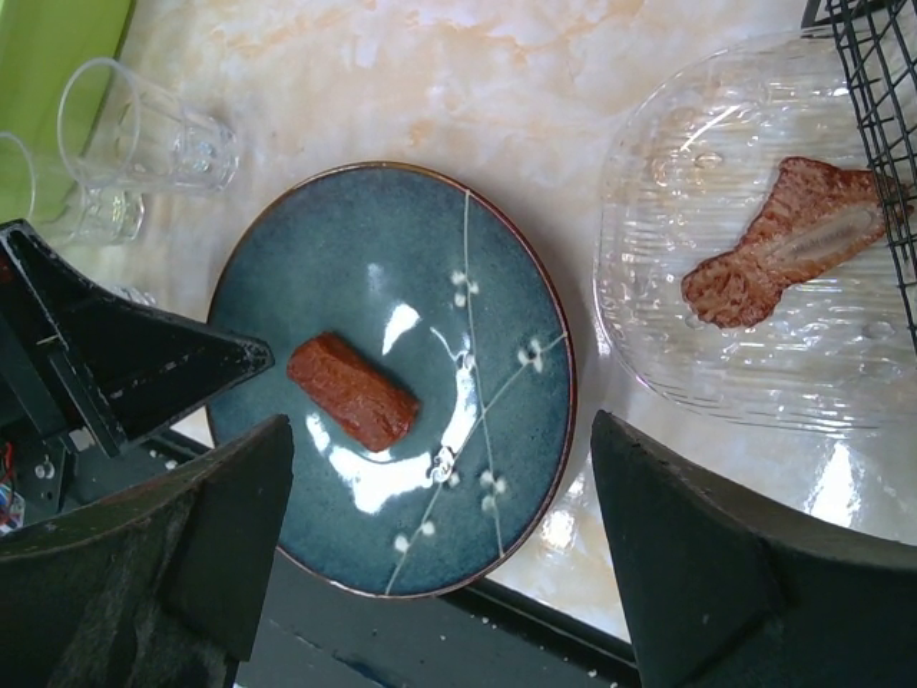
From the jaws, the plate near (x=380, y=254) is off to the left as seen in the photo.
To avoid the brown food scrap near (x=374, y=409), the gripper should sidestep right.
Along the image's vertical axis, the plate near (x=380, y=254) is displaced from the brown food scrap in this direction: up.
